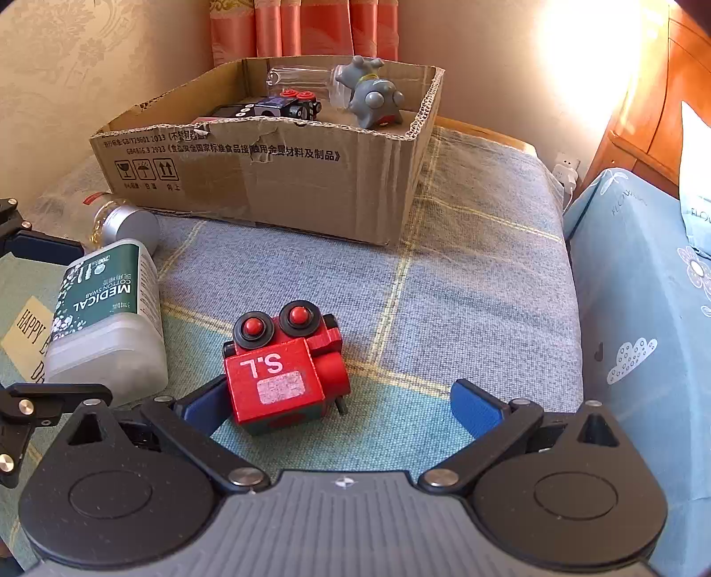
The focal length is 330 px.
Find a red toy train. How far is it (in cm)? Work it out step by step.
Position in the image: (285, 367)
Endpoints: (227, 378), (340, 352)
Apparent size = sqrt((340 - 227)^2 + (378 - 352)^2) = 116 px
Actual size: about 4.8 cm
Distance from the camera = focal length * actual size / apparent size = 330 * 4.8 / 116 = 13.7 cm
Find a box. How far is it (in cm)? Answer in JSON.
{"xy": [332, 177], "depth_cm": 16.8}
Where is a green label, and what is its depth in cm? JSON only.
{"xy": [100, 287], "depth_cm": 13.3}
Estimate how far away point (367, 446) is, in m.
0.135
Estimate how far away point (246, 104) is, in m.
0.314
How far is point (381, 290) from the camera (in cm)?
18.7
